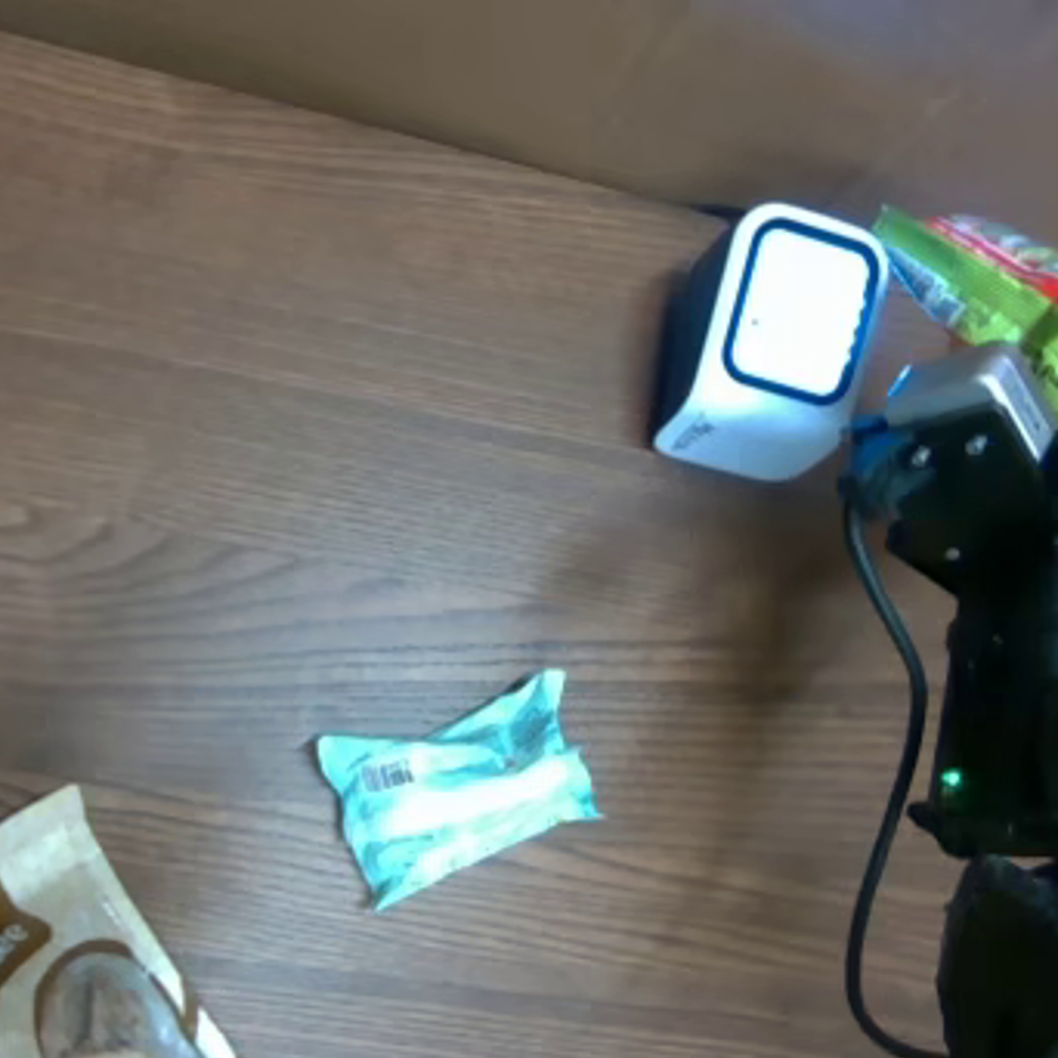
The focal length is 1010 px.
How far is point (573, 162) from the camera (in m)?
0.583
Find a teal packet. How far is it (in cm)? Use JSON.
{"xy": [450, 793], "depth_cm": 49.0}
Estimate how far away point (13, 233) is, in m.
0.512
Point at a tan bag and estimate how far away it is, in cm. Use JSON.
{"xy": [38, 1019], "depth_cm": 40.4}
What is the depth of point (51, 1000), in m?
0.410
